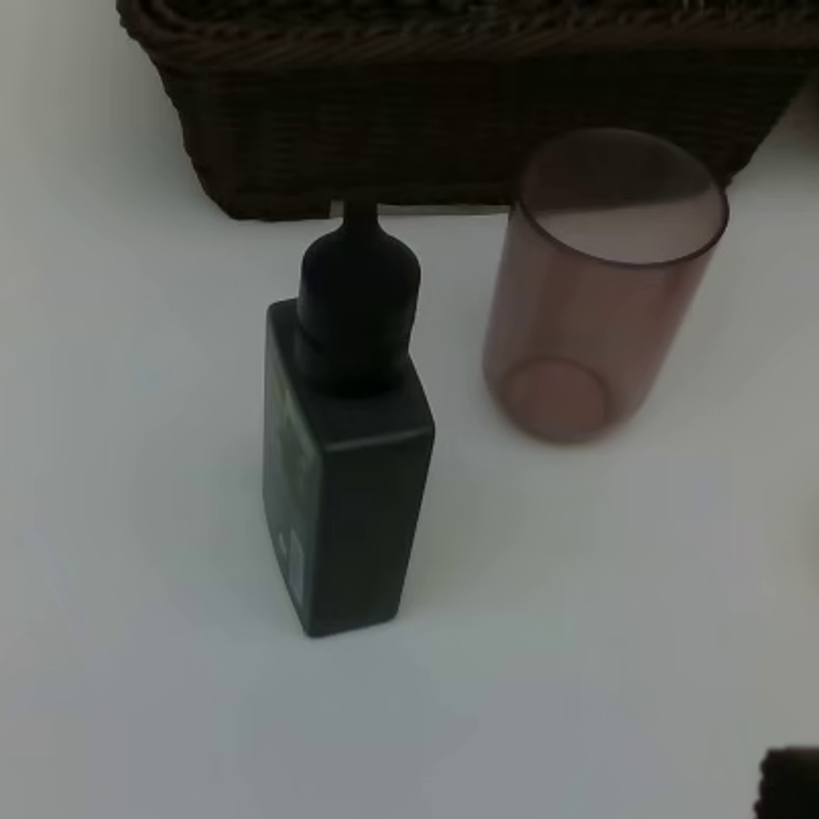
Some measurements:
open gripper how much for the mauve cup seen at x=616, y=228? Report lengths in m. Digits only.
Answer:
0.065
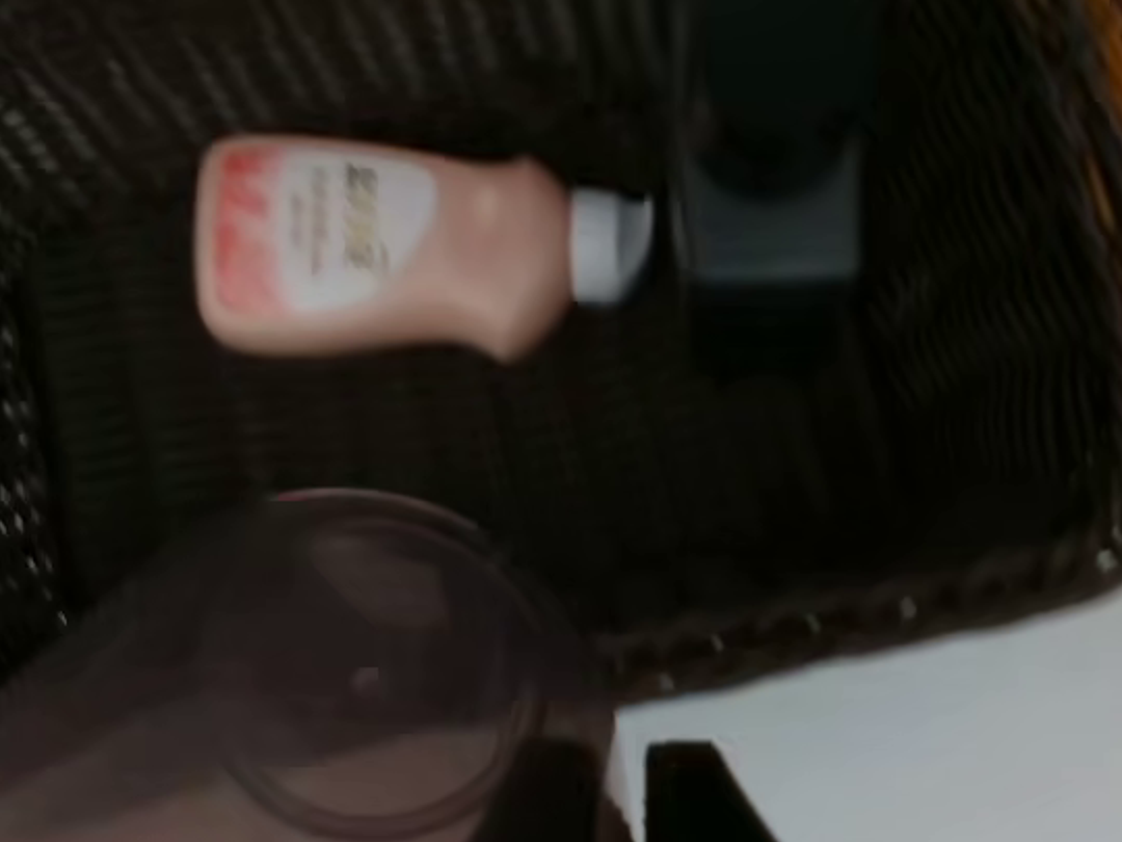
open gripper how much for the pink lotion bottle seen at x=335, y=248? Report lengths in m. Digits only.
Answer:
0.046
